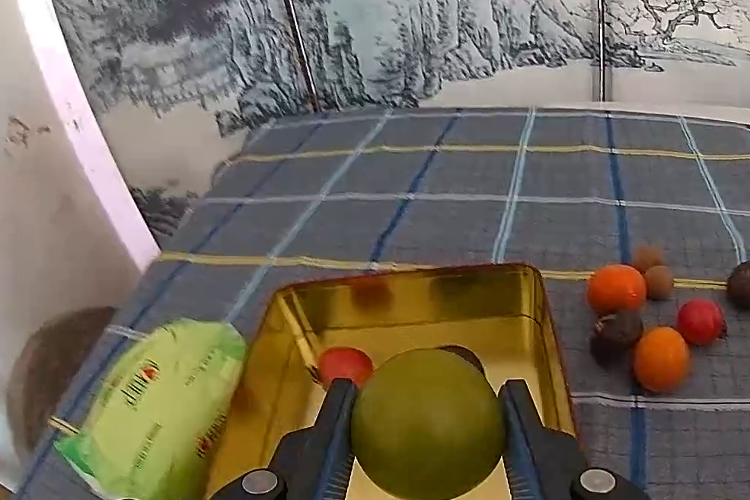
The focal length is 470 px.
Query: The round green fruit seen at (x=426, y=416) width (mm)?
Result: 34 mm.
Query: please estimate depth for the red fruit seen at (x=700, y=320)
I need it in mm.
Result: 265 mm.
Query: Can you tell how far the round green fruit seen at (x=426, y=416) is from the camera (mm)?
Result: 94 mm.
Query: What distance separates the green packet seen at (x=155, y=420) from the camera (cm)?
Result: 22.1 cm.
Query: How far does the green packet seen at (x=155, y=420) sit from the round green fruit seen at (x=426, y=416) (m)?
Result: 0.205 m.
